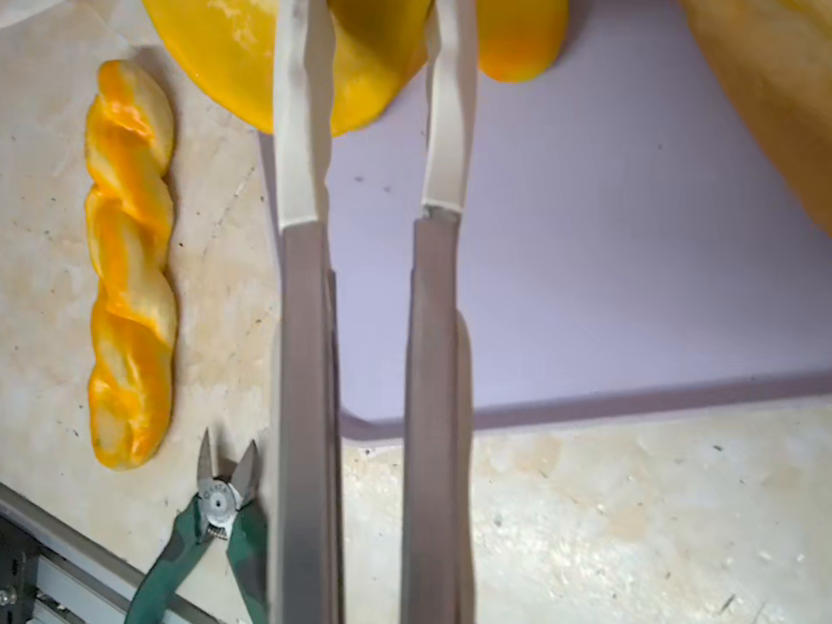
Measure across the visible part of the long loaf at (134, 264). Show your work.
Real size ~ 3.5 cm
Edges: (94, 265), (165, 264)
Size in the image = sqrt((165 - 94)**2 + (265 - 264)**2) = 71 px
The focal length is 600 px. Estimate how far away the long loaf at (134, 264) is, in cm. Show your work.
Depth = focal length * real size / size in the image = 600 * 3.5 / 71 = 29.6 cm
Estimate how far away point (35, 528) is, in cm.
39.0
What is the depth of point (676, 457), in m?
0.208
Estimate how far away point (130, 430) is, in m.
0.313
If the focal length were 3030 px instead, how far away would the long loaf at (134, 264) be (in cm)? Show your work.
Depth = focal length * real size / size in the image = 3030 * 3.5 / 71 = 149.4 cm
